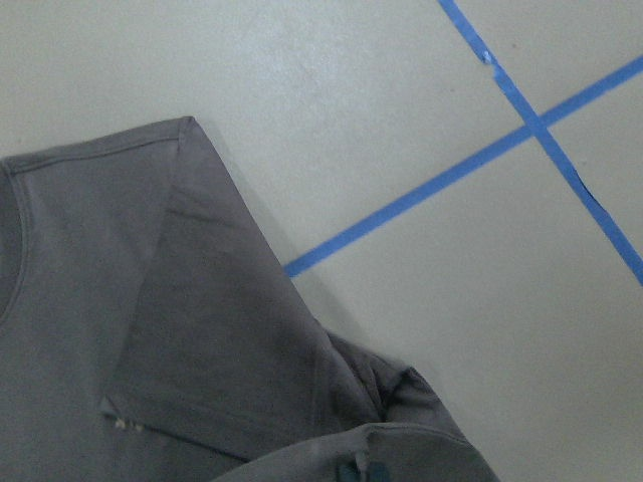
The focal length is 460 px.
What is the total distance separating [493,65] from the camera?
12.91 inches

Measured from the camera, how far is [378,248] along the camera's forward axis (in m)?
0.310

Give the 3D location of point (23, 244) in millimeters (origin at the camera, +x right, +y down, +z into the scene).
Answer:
(-212, 4, 328)

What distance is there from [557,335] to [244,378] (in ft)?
0.653

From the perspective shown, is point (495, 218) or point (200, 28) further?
point (200, 28)

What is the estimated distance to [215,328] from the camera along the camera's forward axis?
304mm

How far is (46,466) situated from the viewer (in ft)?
0.978

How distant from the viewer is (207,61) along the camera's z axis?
0.346 metres

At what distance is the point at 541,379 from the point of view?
0.943ft

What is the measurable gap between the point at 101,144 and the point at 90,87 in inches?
1.87

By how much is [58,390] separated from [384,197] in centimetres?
25.2

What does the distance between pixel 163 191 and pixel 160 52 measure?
111mm

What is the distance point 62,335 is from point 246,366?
129 mm

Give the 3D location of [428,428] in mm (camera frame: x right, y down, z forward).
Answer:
(58, 103, 254)

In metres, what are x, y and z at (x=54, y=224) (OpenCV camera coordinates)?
(-0.190, -0.011, 0.329)

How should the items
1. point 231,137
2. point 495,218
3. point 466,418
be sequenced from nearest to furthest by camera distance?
1. point 466,418
2. point 495,218
3. point 231,137

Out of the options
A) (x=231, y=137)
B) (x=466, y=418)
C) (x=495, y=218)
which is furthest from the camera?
(x=231, y=137)

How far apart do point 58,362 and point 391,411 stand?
22.2 centimetres

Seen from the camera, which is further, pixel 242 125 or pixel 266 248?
pixel 242 125

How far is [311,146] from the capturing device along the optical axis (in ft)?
1.075

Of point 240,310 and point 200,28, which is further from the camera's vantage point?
point 200,28

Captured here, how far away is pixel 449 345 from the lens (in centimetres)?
29.5

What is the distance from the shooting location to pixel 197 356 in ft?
0.991
